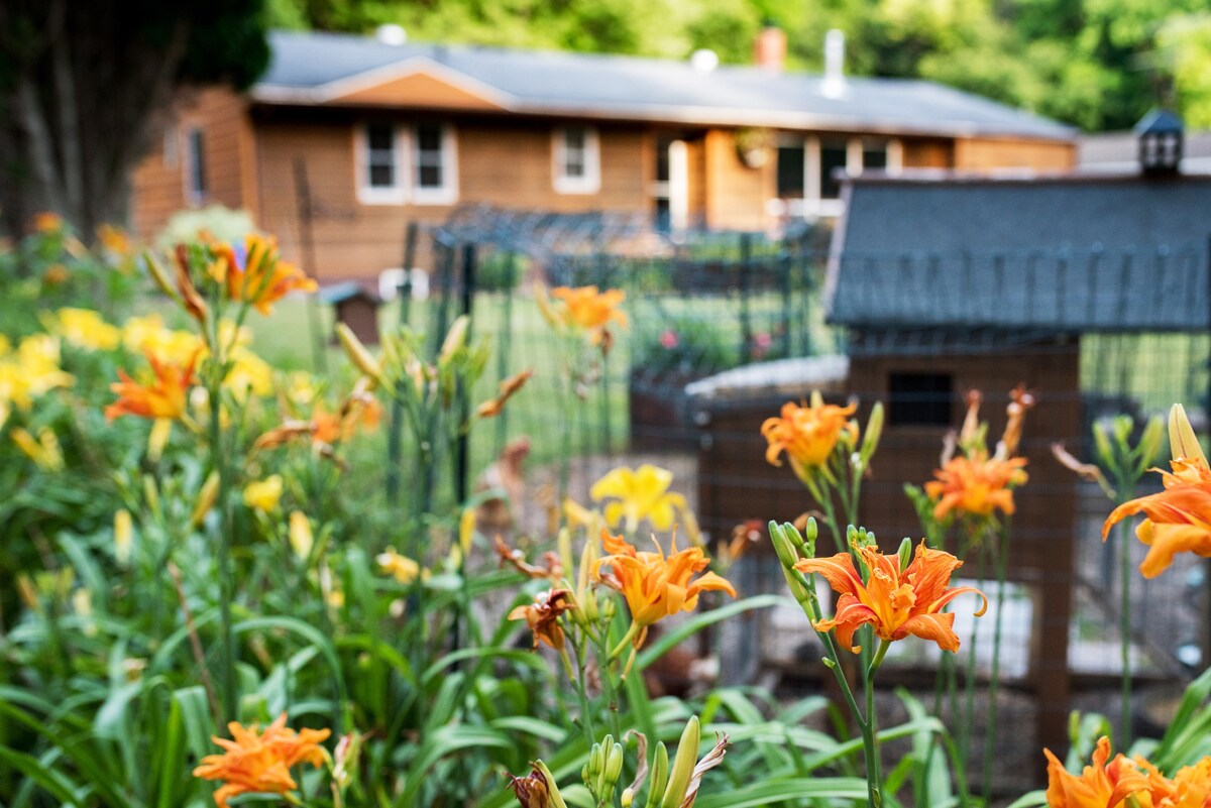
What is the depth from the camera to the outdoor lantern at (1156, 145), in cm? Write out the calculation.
Edges: (1159, 108), (1159, 175)
True size across the view ≈ 16.4 cm
Apparent size = 175 - 108 = 67 px
Focal length ≈ 1090 px
Depth = focal length · true size / apparent size = 1090 · 16.4 / 67 = 266.8 cm
